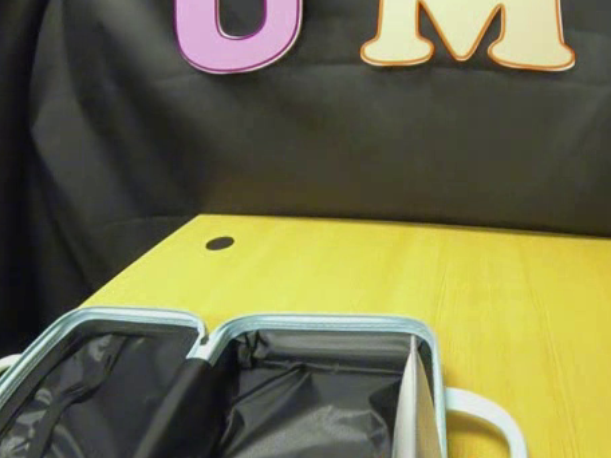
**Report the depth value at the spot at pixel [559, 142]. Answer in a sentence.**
The range from the camera to the spot at pixel [559, 142] is 62.1 cm.

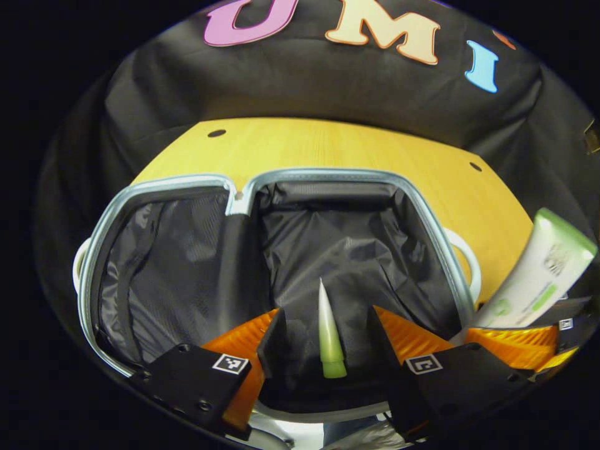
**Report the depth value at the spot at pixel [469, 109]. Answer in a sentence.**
The range from the camera to the spot at pixel [469, 109] is 38.2 cm.

